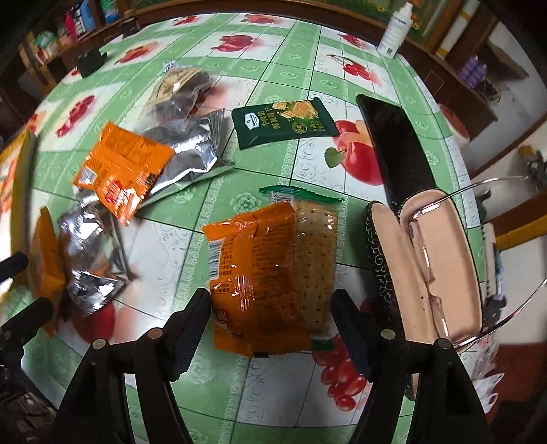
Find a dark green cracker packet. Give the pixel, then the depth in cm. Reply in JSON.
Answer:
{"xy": [283, 123], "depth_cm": 16.7}

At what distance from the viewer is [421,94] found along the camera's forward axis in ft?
0.750

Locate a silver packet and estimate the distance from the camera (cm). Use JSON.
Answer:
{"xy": [191, 157], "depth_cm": 13.6}

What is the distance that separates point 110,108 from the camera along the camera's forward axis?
17.2cm

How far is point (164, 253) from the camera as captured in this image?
0.448 ft

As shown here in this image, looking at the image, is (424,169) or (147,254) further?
(424,169)

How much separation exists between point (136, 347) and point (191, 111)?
20.3 centimetres

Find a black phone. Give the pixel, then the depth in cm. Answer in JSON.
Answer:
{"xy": [396, 150], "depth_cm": 17.8}

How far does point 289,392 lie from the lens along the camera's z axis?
0.118 meters

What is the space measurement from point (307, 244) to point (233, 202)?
63 mm

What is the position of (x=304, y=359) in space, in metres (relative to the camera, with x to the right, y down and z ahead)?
(0.023, 0.086, 0.126)

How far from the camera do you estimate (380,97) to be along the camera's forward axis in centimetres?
21.8

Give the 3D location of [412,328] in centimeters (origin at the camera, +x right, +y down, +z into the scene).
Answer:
(10.9, 7.1, 12.2)

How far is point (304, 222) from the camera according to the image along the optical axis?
12.9cm

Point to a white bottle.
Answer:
[392, 30]

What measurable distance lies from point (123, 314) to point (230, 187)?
128 mm

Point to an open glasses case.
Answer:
[430,266]

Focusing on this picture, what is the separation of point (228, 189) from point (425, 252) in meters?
0.162

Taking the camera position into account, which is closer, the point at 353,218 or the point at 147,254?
the point at 147,254

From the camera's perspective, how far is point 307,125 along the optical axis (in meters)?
0.170

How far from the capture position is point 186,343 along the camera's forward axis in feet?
0.252

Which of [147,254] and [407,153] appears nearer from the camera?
[147,254]
